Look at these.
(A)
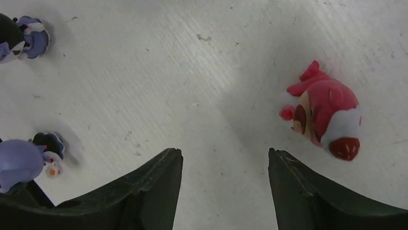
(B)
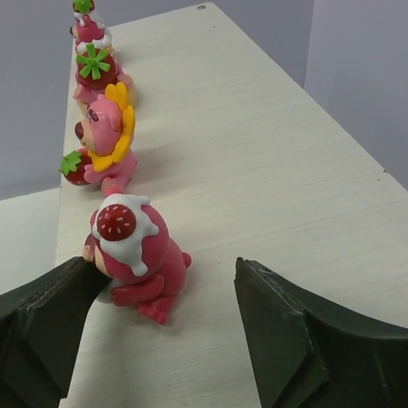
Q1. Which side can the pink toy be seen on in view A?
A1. right

